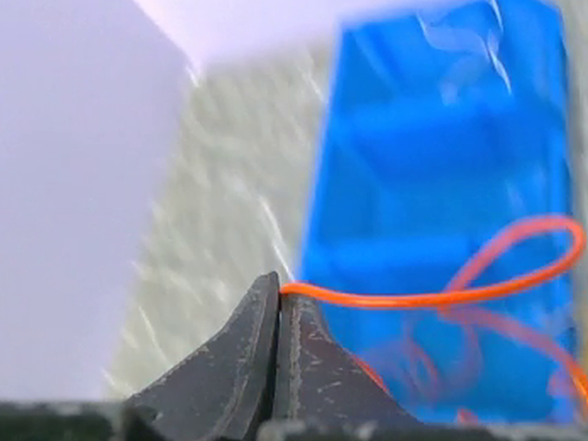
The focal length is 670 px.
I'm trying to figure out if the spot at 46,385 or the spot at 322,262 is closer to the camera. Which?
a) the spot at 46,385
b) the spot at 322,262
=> b)
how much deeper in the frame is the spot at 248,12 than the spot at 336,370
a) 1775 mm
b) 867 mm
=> b)
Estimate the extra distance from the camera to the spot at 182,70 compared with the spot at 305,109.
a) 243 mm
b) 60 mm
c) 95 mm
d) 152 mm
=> d)
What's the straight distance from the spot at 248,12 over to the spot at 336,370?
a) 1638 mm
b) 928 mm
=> b)
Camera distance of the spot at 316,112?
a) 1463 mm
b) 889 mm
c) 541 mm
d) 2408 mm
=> b)
